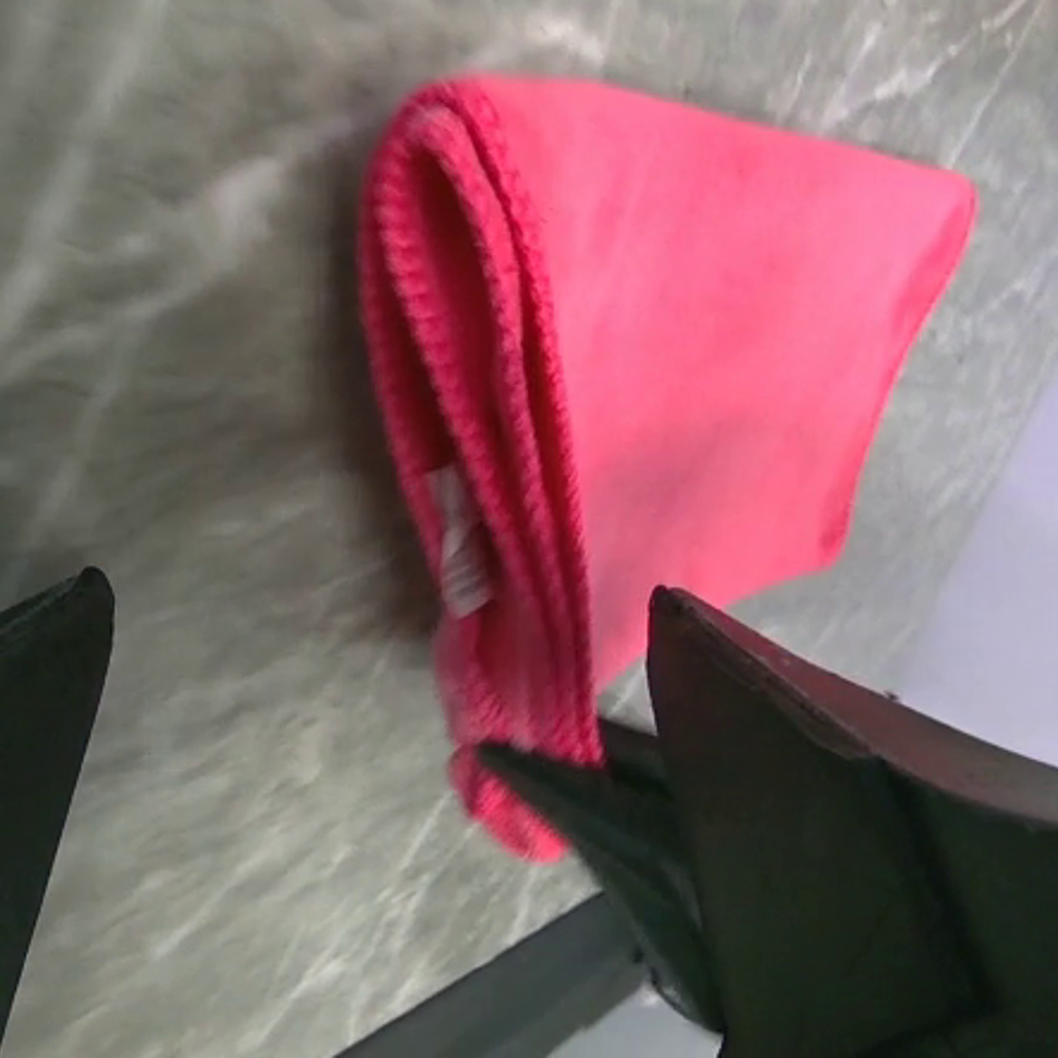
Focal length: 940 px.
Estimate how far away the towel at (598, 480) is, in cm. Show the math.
True span ≈ 16.3 cm
Opposite edges: (507, 847), (692, 108)
Span in pixels = √((692 - 507)² + (847 - 108)²) = 762 px
Distance from the camera = focal length · true span / span in pixels = 940 · 16.3 / 762 = 20.1 cm
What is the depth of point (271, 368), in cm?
16.8
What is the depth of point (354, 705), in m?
0.231
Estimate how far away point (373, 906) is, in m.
0.285
